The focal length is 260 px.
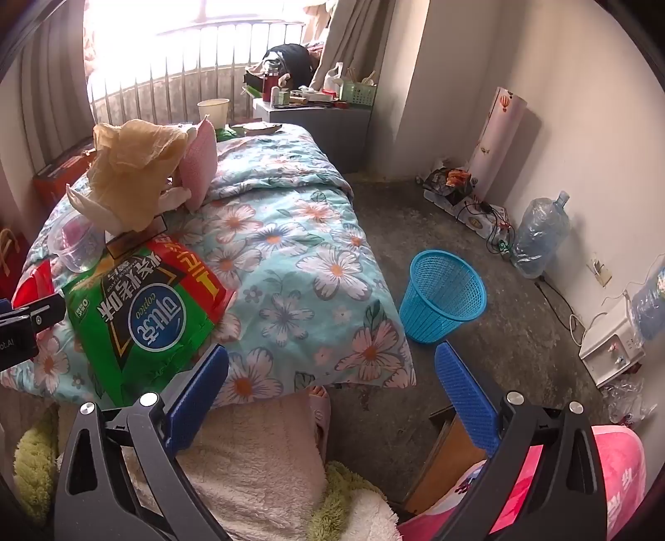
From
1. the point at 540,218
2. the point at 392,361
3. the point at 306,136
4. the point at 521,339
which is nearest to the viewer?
the point at 392,361

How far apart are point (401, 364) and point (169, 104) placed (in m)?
2.573

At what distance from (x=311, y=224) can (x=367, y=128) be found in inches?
49.31

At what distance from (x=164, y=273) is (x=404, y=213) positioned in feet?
3.996

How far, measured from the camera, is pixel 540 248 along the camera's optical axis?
3.206 feet

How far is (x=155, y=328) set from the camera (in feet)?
0.559

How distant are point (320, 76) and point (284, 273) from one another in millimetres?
1446

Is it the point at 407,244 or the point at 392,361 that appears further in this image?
the point at 407,244

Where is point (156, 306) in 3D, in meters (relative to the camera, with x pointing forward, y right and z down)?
(0.176, -0.144, 0.026)

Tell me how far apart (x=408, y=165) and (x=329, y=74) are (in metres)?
0.722

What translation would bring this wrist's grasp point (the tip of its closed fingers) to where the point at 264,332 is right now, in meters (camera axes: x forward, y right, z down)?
(0.083, -0.057, 0.013)

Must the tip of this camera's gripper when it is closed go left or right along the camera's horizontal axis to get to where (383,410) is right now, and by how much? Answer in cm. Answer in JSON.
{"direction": "right", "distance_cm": 14.7}

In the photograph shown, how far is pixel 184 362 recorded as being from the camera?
0.173 meters

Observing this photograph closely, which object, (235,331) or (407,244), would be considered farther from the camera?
(407,244)

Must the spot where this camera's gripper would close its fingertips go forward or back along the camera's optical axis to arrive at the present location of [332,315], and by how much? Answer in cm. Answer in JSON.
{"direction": "forward", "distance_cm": 10.3}

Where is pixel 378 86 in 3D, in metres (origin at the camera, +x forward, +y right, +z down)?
(1.180, 0.284, -1.106)

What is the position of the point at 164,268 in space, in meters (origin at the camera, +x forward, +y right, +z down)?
(0.188, -0.143, -0.006)

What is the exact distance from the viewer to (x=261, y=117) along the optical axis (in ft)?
3.487

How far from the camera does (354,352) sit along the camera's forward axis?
23.4 centimetres

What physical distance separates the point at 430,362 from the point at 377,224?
0.661m

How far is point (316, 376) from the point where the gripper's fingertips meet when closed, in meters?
0.112

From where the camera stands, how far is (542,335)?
2.744 feet

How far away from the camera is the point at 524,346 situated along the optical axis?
79.1 cm

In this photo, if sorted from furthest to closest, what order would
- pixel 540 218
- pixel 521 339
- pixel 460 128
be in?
pixel 460 128, pixel 540 218, pixel 521 339

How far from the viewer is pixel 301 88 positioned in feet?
3.581

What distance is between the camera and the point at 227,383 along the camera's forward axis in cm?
18.6

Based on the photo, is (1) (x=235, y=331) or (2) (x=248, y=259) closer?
(1) (x=235, y=331)
